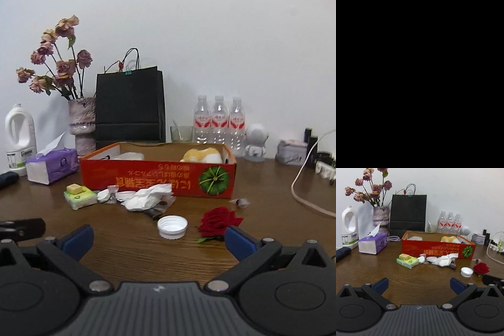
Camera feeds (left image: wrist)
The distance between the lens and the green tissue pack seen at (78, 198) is 35.3 centimetres.
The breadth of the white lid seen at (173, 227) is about 4.1 centimetres.
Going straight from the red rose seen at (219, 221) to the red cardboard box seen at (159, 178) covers 16.8 centimetres.
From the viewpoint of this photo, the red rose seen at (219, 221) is 25.3 centimetres away.
